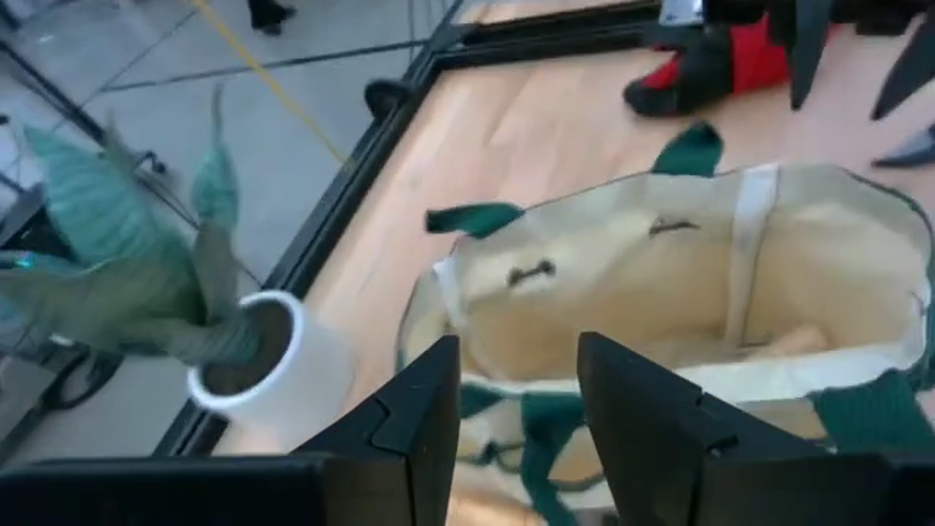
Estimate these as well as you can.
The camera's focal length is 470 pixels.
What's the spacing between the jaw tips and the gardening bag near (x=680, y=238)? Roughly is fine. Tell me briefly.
Distance from the fingertips to the gardening bag: 15 centimeters.
